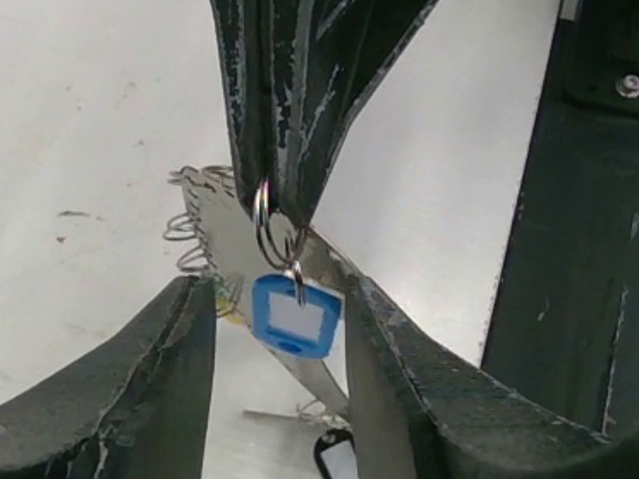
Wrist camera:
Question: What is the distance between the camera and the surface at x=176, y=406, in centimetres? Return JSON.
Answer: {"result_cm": 9.7}

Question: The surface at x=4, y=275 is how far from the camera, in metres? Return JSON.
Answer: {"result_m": 0.401}

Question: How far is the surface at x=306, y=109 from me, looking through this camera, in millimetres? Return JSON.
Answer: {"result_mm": 152}

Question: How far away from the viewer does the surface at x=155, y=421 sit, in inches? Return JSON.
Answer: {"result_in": 3.3}

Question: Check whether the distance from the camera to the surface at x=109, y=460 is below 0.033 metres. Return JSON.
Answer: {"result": false}

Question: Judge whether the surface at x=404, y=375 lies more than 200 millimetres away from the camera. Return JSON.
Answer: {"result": false}

